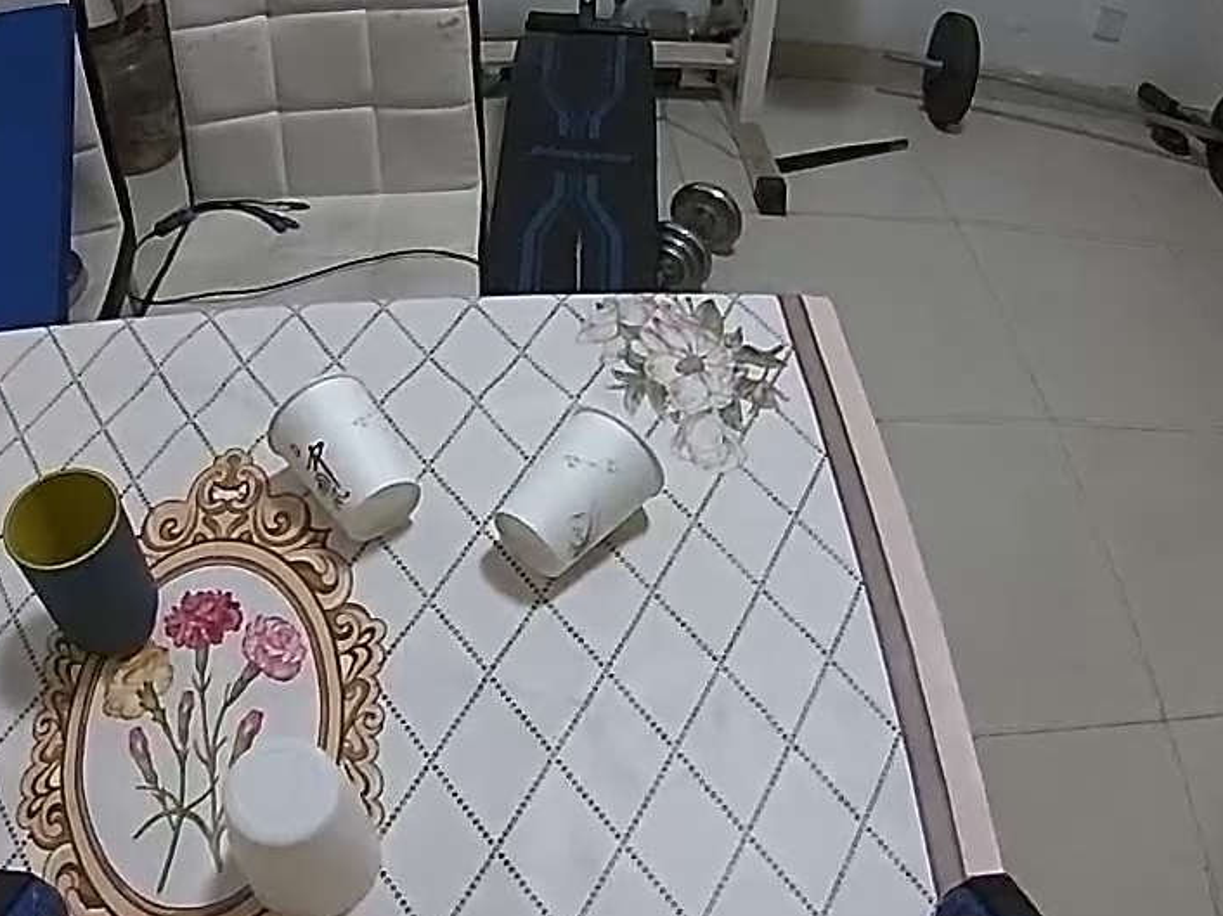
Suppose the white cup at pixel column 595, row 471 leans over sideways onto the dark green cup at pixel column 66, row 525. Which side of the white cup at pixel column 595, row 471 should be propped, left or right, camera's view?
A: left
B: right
A
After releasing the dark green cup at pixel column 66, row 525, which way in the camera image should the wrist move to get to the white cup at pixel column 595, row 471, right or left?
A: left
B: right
B
